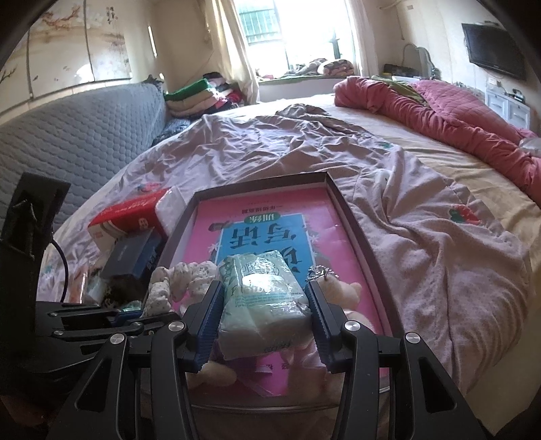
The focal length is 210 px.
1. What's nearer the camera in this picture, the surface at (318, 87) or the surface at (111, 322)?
the surface at (111, 322)
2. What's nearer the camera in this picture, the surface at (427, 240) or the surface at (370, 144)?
the surface at (427, 240)
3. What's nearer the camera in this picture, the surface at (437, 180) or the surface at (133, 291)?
the surface at (133, 291)
